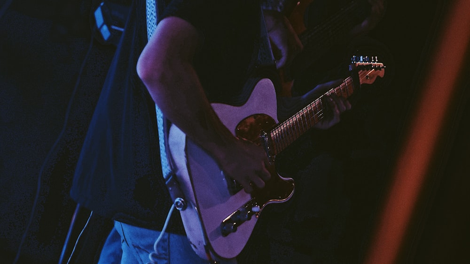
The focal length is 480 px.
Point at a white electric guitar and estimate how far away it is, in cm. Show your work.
Pixel: (221, 193)
Edge pixels: (187, 235), (373, 58)
Span in pixels = √((373 - 187)² + (235 - 58)²) = 257 px
Physical span ≈ 78.8 cm
Depth = focal length · physical span / span in pixels = 480 · 78.8 / 257 = 147.2 cm
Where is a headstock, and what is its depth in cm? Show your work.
Pixel: (367, 68)
Edge pixels: (351, 62), (383, 74)
Span in pixels = √((383 - 351)² + (74 - 62)²) = 34 px
Physical span ≈ 13.7 cm
Depth = focal length · physical span / span in pixels = 480 · 13.7 / 34 = 193.4 cm
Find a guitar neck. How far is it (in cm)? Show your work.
Pixel: (306, 118)
Edge pixels: (272, 145), (352, 80)
Span in pixels = √((352 - 272)² + (145 - 80)²) = 103 px
Physical span ≈ 36.9 cm
Depth = focal length · physical span / span in pixels = 480 · 36.9 / 103 = 172.0 cm
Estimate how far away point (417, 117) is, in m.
2.06
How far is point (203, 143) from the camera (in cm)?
137.2
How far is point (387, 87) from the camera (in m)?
1.98
